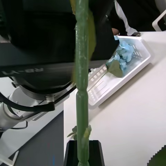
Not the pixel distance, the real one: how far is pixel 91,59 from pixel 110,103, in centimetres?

Somewhere around 49.8 cm.

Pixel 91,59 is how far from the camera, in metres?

Maybe 0.109 m.

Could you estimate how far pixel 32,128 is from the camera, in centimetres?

The depth is 279.0 cm.

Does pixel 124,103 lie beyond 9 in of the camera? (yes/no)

yes

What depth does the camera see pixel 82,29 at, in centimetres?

It's about 6.4 cm away.

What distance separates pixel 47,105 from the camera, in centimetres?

Estimated at 17.5 cm.

